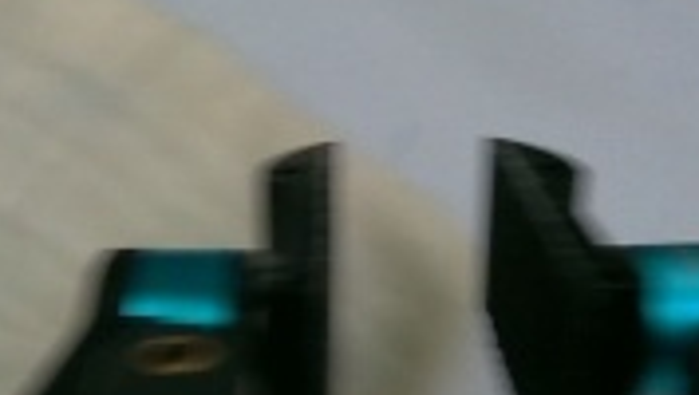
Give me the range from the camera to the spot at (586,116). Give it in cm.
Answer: It's 24.1 cm away.
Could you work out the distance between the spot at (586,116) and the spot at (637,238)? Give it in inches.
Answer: They're about 1.5 in apart.
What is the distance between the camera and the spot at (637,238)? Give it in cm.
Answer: Looks like 22.1 cm.
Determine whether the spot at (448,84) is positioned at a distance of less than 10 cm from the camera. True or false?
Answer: False.
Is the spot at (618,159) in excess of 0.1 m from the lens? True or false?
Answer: True.
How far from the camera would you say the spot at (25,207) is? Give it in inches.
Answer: Somewhere near 8.5 in.
